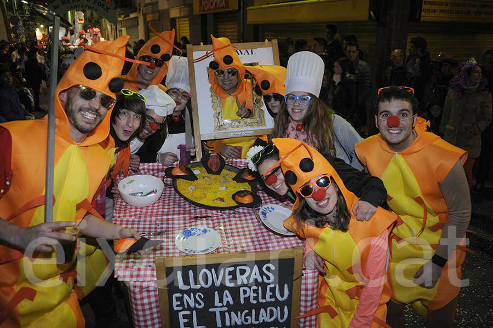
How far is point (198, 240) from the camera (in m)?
2.076
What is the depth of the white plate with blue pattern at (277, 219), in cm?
235.7
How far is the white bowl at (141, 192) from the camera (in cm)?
263.3
